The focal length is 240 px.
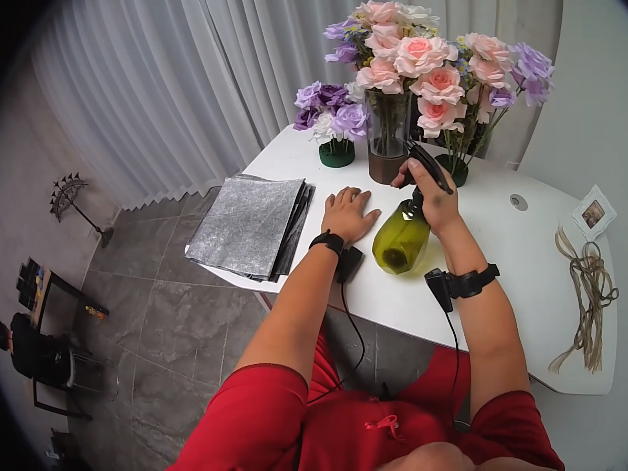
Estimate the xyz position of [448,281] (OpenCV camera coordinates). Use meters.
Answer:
(0.198, 0.069, 0.315)

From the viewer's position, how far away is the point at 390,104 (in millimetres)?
406

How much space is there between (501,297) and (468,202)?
29.7cm

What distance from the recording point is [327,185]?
2.005ft

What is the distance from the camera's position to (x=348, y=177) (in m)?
0.61

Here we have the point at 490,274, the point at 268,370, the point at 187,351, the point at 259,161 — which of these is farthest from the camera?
the point at 187,351

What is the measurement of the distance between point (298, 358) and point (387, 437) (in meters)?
0.16

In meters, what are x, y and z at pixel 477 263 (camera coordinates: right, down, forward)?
(0.224, 0.038, 0.276)

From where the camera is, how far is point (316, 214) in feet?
1.87

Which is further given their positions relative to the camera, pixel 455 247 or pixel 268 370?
pixel 455 247

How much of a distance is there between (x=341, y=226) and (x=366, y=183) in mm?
177

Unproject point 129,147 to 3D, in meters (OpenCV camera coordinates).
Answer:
(-1.519, -0.714, 1.440)

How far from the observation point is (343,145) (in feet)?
2.01

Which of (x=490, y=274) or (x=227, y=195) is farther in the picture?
(x=227, y=195)

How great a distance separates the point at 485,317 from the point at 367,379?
85.0 centimetres

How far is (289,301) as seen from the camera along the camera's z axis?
31.2 centimetres

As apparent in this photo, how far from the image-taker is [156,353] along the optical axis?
1.24m

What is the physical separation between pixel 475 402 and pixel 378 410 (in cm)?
14.6

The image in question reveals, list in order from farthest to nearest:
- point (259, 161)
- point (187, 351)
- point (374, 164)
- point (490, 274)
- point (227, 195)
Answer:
point (187, 351) → point (259, 161) → point (227, 195) → point (374, 164) → point (490, 274)

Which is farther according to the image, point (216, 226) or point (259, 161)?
point (259, 161)

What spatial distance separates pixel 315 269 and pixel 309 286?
0.04 m

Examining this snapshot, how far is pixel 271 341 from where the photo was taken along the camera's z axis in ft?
0.86

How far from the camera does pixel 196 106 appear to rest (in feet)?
3.94
